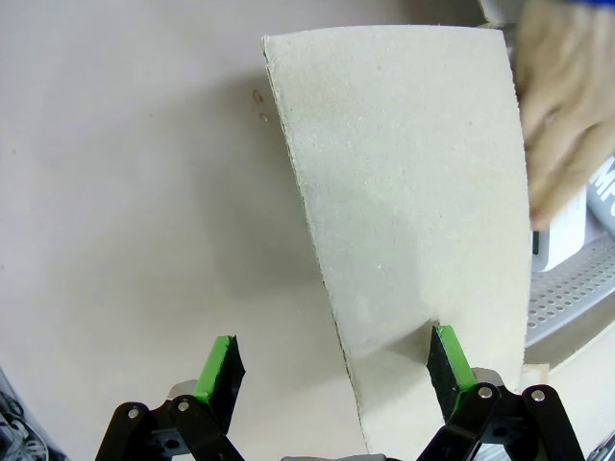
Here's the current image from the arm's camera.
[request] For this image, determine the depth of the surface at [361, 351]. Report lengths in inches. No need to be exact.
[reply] 5
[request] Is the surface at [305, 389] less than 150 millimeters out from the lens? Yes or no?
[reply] no
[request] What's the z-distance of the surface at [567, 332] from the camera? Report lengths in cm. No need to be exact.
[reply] 24
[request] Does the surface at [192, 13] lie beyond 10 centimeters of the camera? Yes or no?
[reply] yes
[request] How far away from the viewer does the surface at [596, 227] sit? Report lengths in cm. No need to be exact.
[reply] 31
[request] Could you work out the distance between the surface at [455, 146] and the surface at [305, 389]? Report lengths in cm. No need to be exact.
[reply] 25
